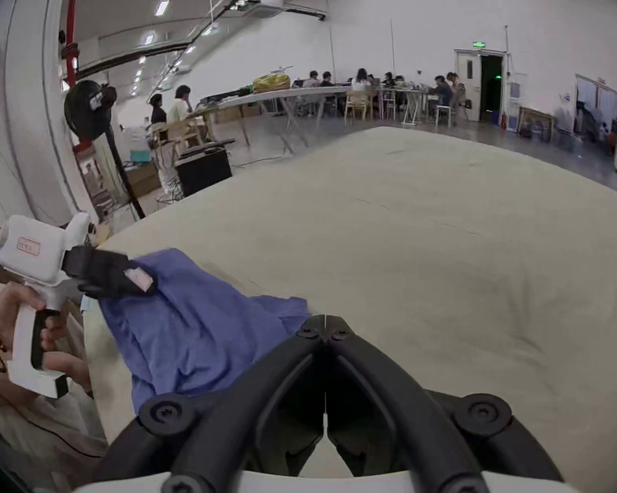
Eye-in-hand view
<question>depth from camera for the spot at pixel (260, 219)
Measure in centimeters.</question>
<answer>46 centimeters</answer>
<question>depth from camera for the spot at pixel (405, 120)
Measure in centimeters.</question>
<answer>421 centimeters</answer>
<question>depth from camera for the spot at pixel (472, 208)
Measure in centimeters.</question>
<answer>40 centimeters</answer>
<question>depth from camera for the spot at pixel (231, 40)
Measure in centimeters.</question>
<answer>637 centimeters</answer>
